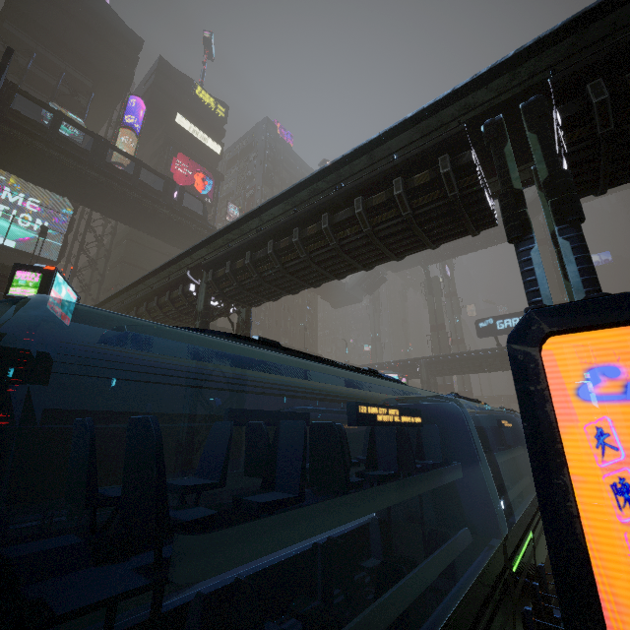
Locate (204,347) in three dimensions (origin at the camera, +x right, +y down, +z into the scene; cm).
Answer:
(-108, 32, 307)

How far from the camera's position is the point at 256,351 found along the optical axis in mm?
3604

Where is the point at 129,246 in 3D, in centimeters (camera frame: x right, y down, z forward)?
(-2159, -796, 3666)

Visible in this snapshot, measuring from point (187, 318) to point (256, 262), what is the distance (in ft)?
24.8

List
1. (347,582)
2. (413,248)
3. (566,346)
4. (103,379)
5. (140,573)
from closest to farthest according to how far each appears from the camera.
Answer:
(140,573), (347,582), (413,248), (103,379), (566,346)

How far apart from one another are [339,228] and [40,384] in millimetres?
21743

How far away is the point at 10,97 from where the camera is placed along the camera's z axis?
22188mm

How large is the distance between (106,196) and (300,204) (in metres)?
24.5

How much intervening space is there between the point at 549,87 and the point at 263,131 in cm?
6354

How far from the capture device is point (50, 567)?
94.4 inches

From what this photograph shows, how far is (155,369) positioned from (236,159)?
5657 cm

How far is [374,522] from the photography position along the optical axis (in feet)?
21.3

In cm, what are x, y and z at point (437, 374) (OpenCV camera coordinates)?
(1440, 700, 3700)

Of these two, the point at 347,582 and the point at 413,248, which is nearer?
the point at 347,582

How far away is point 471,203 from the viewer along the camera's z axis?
8.96 metres

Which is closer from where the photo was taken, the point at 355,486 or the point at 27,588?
the point at 27,588

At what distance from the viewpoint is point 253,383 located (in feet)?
109

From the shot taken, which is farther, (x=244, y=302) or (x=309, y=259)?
(x=244, y=302)

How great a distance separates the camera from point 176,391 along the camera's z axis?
26797mm

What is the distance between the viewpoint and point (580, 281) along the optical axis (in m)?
6.31

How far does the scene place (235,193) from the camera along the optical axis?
61406 mm

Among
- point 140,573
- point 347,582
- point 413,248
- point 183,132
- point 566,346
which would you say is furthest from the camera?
point 183,132

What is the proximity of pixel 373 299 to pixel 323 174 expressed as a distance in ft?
194
